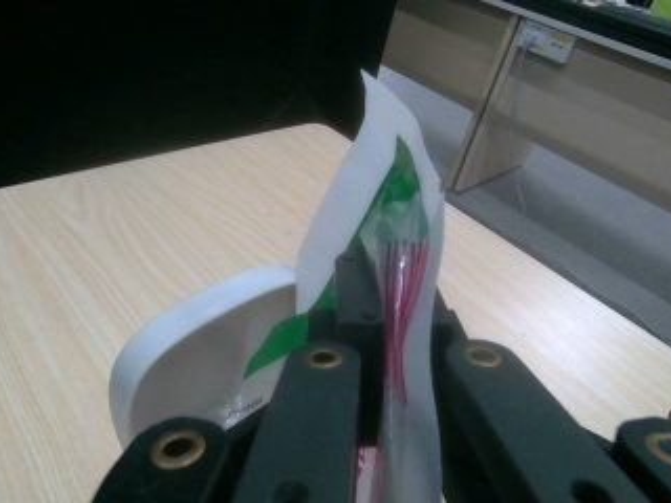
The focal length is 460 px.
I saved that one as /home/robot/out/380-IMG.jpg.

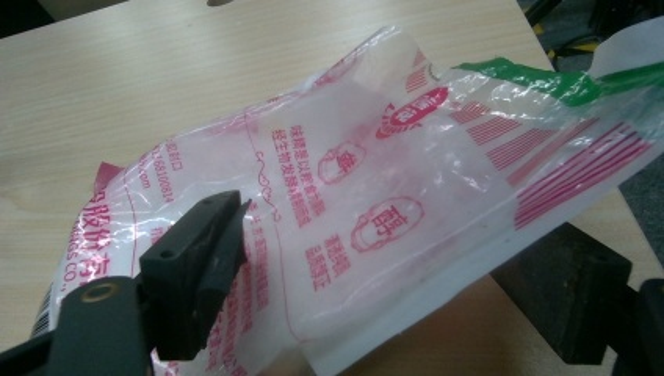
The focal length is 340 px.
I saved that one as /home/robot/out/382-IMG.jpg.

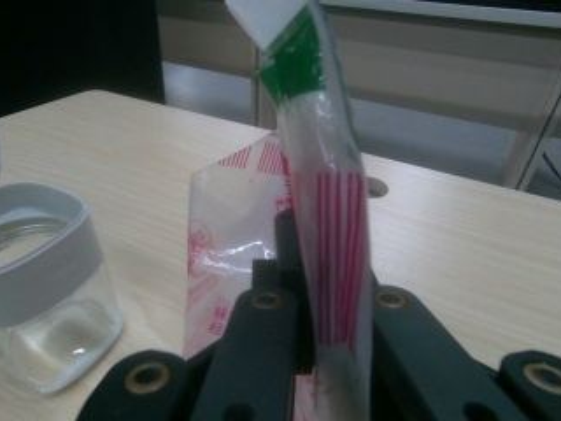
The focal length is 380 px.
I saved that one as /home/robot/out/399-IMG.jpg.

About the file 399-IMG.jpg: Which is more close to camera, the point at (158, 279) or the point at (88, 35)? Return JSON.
{"value": "point at (158, 279)"}

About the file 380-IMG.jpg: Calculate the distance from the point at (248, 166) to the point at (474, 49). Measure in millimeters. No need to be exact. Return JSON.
{"value_mm": 1356}

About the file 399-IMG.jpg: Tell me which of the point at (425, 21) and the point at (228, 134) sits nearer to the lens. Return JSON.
{"value": "point at (228, 134)"}

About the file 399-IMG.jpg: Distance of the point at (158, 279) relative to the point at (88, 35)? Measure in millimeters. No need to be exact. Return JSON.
{"value_mm": 1193}

